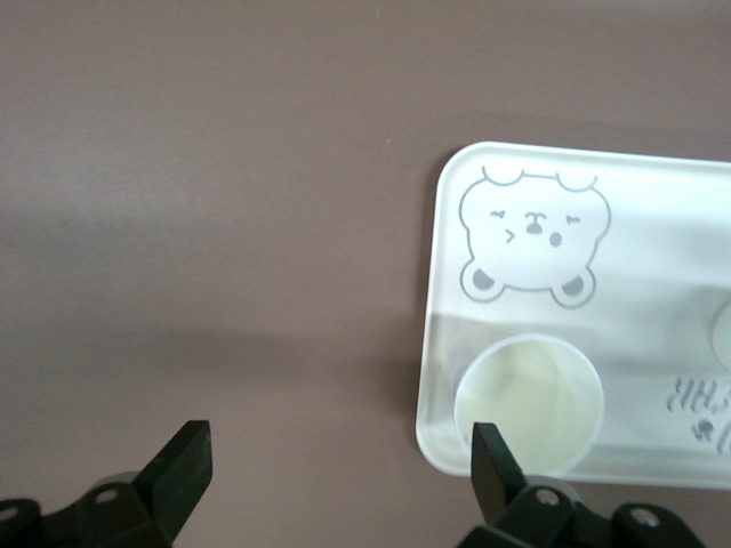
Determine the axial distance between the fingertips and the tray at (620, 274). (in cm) 14.0 cm.
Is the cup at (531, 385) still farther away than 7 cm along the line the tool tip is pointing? Yes.
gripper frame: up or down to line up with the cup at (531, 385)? Down.
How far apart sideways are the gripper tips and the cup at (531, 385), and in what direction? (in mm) 122 mm to the right.
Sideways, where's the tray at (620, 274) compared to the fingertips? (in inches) 7.1 in to the right.
